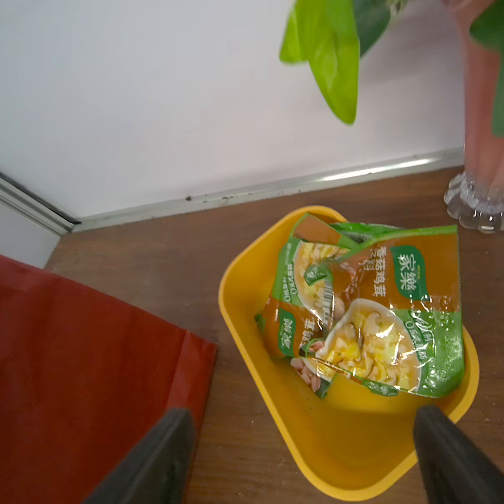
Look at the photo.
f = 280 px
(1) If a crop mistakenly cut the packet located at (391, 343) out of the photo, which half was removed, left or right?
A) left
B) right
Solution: B
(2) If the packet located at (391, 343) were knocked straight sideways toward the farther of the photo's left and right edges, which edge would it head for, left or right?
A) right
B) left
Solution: B
